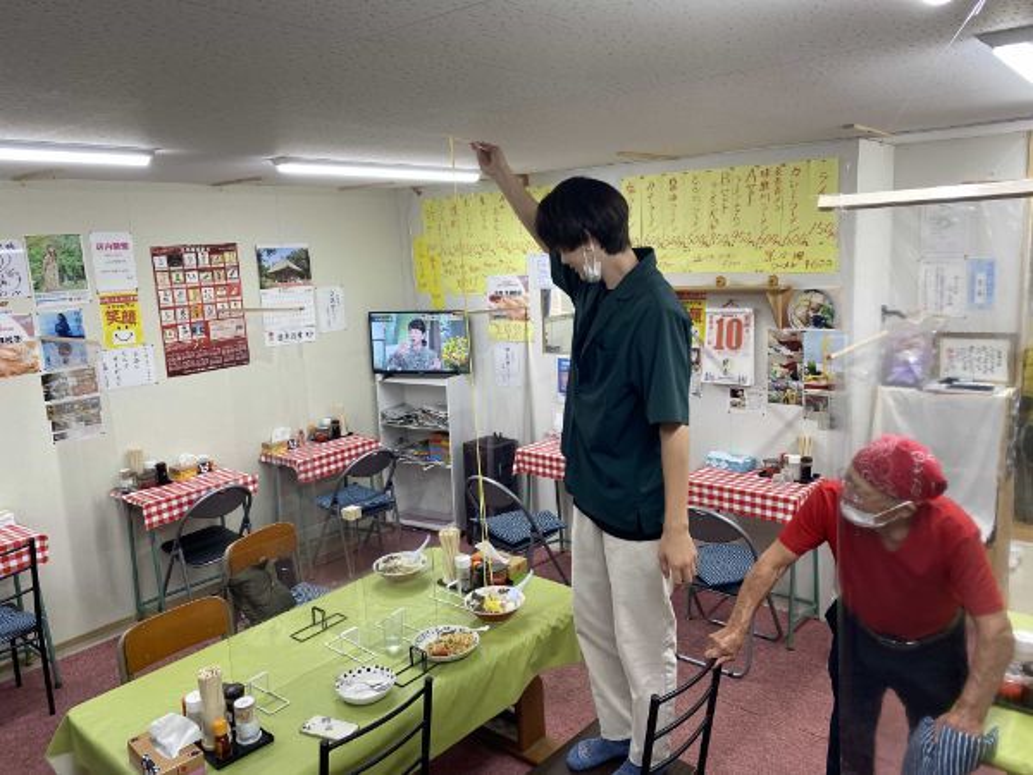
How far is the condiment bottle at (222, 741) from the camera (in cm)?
206.2
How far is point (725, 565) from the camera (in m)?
3.779
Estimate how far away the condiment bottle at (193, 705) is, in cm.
219.9
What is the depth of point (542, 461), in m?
4.742
